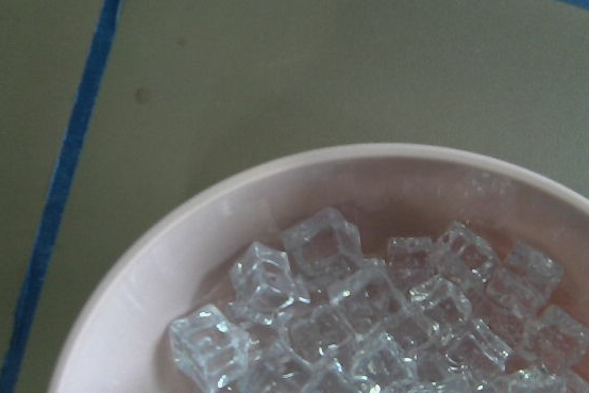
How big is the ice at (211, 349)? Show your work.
True size ≈ 3.1 cm
Opposite edges: (180, 318), (238, 376)
Apparent size = √((238 − 180)² + (376 − 318)²) = 82 px
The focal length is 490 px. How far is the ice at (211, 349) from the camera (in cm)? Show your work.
Depth = focal length × true size / apparent size = 490 × 3.1 / 82 = 18.5 cm
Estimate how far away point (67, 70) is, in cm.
23.7
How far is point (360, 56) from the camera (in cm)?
22.7
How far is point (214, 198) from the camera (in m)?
0.134
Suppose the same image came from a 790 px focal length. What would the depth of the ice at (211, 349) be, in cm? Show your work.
Depth = focal length × true size / apparent size = 790 × 3.1 / 82 = 29.9 cm
